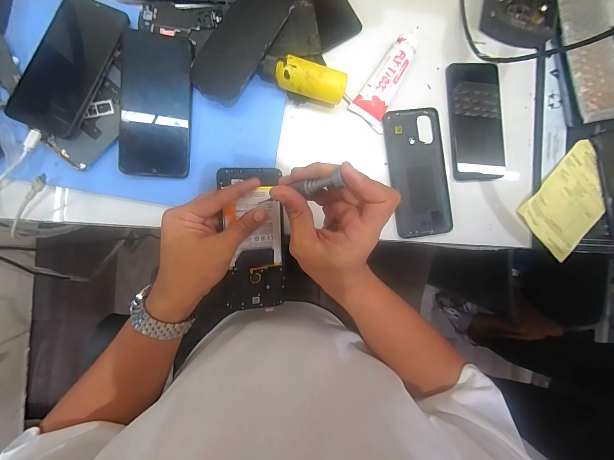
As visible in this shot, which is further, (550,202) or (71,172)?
(550,202)

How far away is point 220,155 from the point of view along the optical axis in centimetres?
33.3

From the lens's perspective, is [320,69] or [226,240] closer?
[226,240]

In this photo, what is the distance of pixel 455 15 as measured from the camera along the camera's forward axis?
0.394 metres

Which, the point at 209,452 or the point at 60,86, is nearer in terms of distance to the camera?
the point at 209,452

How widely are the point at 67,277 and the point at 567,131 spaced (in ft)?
2.698

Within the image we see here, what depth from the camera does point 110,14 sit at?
30.9 cm

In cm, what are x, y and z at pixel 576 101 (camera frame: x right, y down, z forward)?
(38.2, -18.3, 39.4)

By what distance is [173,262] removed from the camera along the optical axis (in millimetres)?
267

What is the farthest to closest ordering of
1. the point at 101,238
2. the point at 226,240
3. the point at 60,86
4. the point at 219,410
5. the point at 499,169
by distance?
1. the point at 101,238
2. the point at 499,169
3. the point at 60,86
4. the point at 226,240
5. the point at 219,410

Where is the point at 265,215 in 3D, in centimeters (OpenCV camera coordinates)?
(-4.6, -1.6, 30.6)

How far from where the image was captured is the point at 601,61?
0.395 meters

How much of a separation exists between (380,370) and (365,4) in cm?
46.7

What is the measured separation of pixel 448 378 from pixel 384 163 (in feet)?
0.916

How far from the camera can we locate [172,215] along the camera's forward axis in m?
0.270

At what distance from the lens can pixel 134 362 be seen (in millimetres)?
284

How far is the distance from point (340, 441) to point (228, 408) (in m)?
0.095

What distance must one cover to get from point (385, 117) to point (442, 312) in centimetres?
108.1

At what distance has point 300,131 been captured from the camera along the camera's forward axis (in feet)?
1.181

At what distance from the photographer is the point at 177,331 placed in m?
0.293

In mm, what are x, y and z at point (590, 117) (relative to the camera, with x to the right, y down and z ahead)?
(397, -158, 388)

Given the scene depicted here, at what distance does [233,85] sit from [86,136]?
0.571 feet

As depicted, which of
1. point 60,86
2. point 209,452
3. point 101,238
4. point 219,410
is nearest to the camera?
point 209,452
